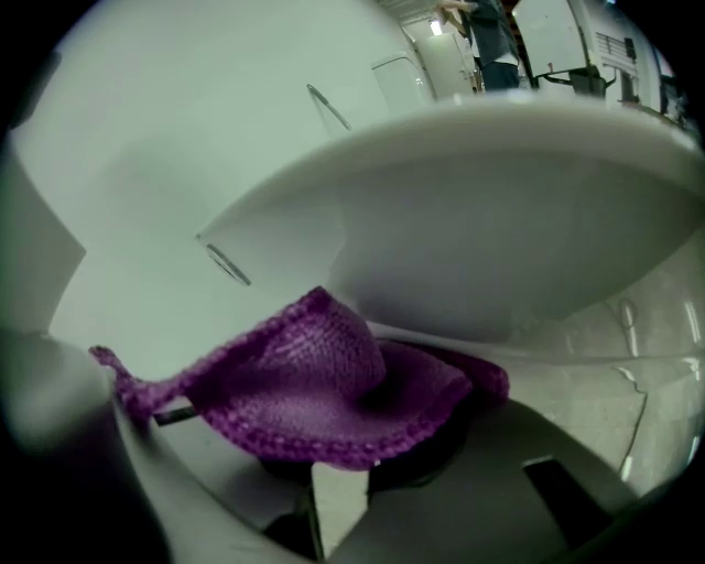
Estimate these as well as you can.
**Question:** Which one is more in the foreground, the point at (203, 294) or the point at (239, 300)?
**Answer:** the point at (203, 294)

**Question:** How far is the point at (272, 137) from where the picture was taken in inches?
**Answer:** about 15.0 in

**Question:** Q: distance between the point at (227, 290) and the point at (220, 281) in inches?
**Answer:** about 1.1 in

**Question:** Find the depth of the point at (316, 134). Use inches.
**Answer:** about 19.7 in

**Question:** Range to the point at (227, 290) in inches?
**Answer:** about 14.3 in

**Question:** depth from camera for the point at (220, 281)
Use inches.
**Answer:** about 13.8 in

